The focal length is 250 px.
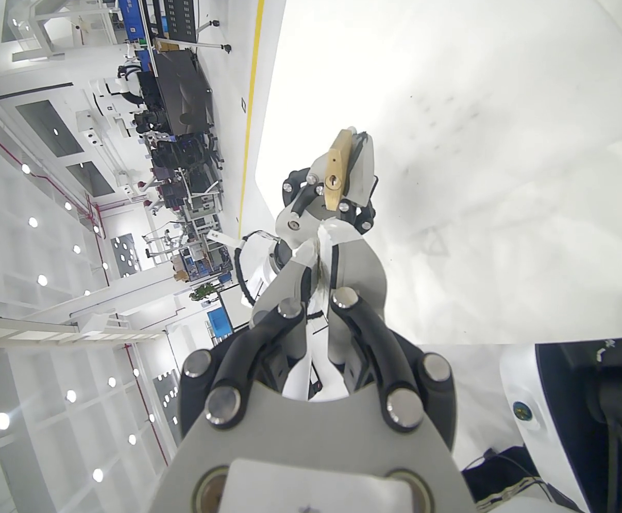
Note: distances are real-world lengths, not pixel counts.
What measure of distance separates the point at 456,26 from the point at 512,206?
0.556ft

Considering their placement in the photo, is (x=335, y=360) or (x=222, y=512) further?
(x=335, y=360)

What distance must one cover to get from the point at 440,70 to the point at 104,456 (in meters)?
7.81

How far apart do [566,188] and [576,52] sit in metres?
0.10

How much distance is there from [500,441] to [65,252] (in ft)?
26.41

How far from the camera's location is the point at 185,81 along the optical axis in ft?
10.90

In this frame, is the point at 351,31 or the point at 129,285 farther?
the point at 129,285

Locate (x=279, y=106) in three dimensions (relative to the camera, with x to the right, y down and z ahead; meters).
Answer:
(-0.064, -0.324, 0.518)

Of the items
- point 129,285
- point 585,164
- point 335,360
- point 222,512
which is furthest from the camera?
point 129,285

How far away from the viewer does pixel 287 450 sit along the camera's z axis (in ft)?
0.21

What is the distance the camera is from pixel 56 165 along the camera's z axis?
5155 mm

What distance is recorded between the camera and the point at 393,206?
1.147 ft

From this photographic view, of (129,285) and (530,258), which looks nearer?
(530,258)

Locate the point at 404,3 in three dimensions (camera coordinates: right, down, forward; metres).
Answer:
(0.096, -0.254, 0.224)

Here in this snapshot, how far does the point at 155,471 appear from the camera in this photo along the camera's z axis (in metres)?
5.53

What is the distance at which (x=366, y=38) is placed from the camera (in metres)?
0.28

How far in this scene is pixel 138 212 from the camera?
642.4cm

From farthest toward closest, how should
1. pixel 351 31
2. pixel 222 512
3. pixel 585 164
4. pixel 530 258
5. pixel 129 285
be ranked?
pixel 129 285, pixel 351 31, pixel 530 258, pixel 585 164, pixel 222 512

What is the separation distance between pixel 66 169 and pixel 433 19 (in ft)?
26.51

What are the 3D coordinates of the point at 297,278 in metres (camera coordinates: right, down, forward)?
(-0.005, 0.011, 0.121)

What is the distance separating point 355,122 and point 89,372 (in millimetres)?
7797

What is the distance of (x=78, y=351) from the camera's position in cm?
549.6

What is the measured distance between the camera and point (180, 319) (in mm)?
6459
